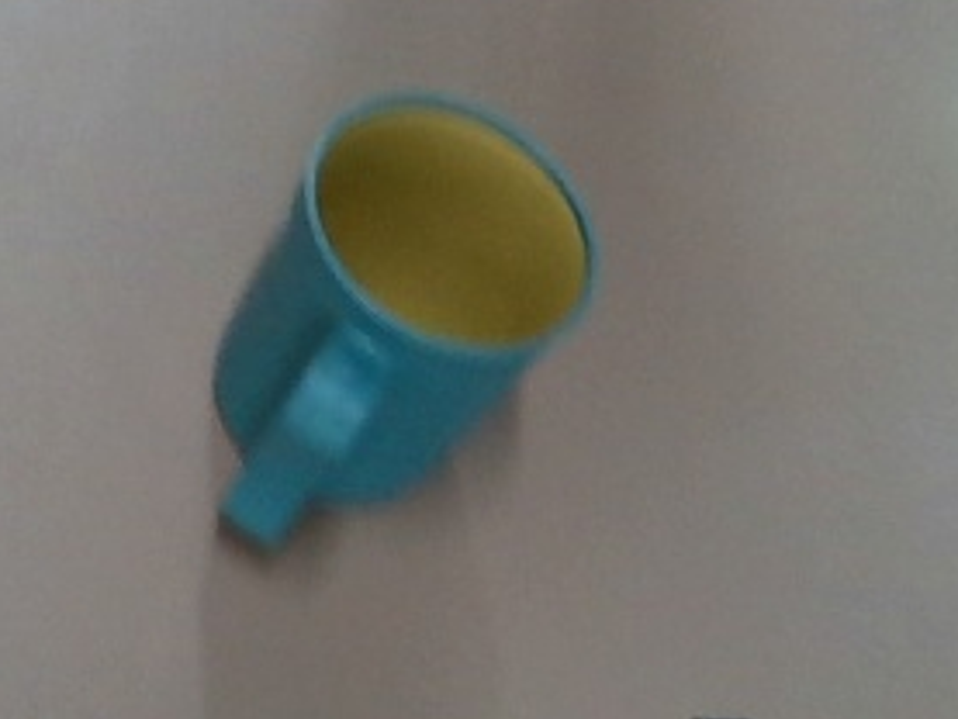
In order to be centred horizontally, the handle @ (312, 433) would have to be shifted to the right.
Vertical direction of the handle from the cup in the frame: down
